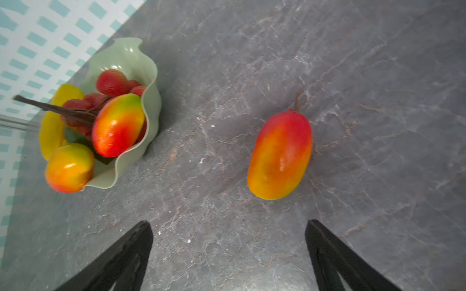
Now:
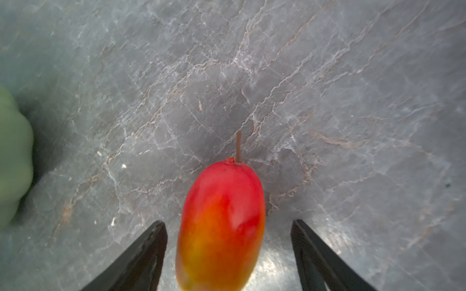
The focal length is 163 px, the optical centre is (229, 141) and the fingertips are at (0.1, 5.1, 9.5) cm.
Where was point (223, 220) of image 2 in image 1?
[283, 141]
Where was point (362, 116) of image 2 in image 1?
[396, 90]
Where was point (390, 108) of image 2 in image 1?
[421, 83]
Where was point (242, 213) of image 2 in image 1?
[296, 138]
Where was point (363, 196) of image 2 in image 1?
[395, 147]
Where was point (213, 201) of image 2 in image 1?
[278, 129]
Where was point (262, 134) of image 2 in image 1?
[313, 104]
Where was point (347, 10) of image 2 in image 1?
[385, 19]
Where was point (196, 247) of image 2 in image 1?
[264, 158]
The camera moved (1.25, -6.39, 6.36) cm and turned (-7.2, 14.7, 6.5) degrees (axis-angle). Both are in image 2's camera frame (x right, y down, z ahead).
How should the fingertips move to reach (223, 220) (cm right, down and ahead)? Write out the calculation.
Match in image 1: (283, 141)
Lens distortion: small
With the camera's turn undone = (283, 141) rotated by (7.2, -14.7, -6.5) degrees = (238, 117)
Disparity in y = 117 - 220 = -103 px
Pixels from centre = 117 - 141 = -24 px
Depth = (focal length * move down - pixels from centre * move ahead) / disparity = (163 * (-6.39) - (-24) * 6.36) / (-103) = (-1041.57 - (-152.64)) / (-103) = -888.93 / (-103) = 8.6 cm
Right of the camera ≈ -0.3 cm
Down from the camera ≈ 3.9 cm
From the fingertips = (right, down, depth) - fingertips = (-0.3, 3.9, 8.6) - (0.1, 5.1, 9.5) = (-0.4, -1.2, -0.9) cm
Between the fingers? maybe
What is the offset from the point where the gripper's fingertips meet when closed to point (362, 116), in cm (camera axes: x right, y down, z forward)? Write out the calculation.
Match in image 1: (396, 90)
Lens distortion: small
With the camera's turn undone = (396, 90) rotated by (7.2, -14.7, -6.5) degrees = (326, 64)
Disparity in y = 64 - 116 = -52 px
Pixels from centre = 64 - 141 = -77 px
Depth = (focal length * move down - pixels from centre * move ahead) / disparity = (163 * (-6.39) - (-77) * 6.36) / (-52) = (-1041.57 - (-489.72)) / (-52) = -551.85 / (-52) = 10.6 cm
Right of the camera = (x - centre x) * depth / focal length = (362 - 229) * 10.6 / 163 = 8.6 cm
Down from the camera = (y - centre y) * depth / focal length = (116 - 141) * 10.6 / 163 = -1.6 cm
From the fingertips = (right, down, depth) - fingertips = (8.6, -1.6, 10.6) - (0.1, 5.1, 9.5) = (8.5, -6.7, 1.1) cm
Between the fingers? no
